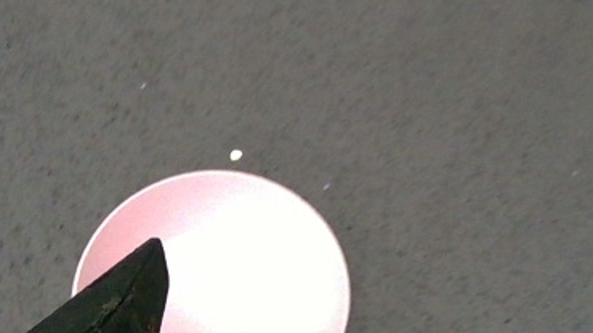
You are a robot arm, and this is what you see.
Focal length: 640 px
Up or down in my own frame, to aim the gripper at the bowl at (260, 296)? down
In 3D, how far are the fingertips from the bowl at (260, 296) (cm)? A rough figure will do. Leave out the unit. 25
